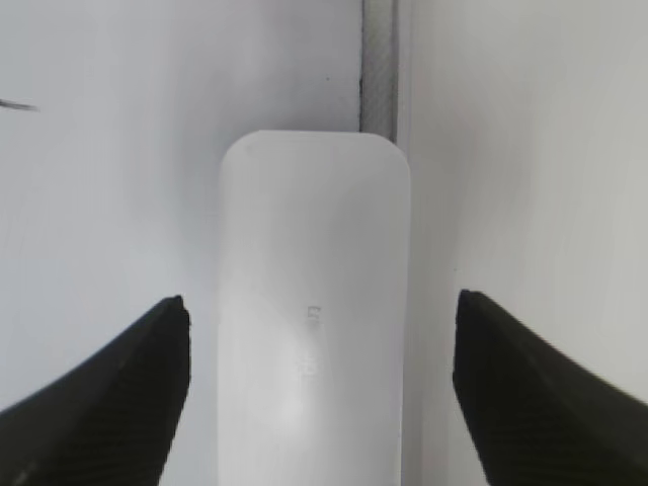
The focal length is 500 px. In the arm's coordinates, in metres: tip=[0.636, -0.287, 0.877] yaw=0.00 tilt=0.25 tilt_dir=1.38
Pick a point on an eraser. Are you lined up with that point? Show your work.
Eraser: at (315, 264)
Where the gripper would land: (312, 277)
Gap right in the picture ~ 0.001 m
Gap up in the picture ~ 0.004 m
Picture right, in the arm's axes = (cos(yaw), sin(yaw)) = (cos(0.00), sin(0.00)) = (1.000, 0.000)
Picture up, in the arm's axes = (-sin(yaw), cos(yaw)) = (0.000, 1.000)
Move = gap right * picture right + gap up * picture up = 0.001 * (1.000, 0.000) + 0.004 * (0.000, 1.000) = (0.001, 0.004) m
Goal = tip + move = (0.636, -0.287) + (0.001, 0.004) = (0.637, -0.283) m
Distance to move = sqrt(0.001**2 + 0.004**2) = 0.004 m
Lined up (within 0.02 m)? 0.004 < 0.02, so yes
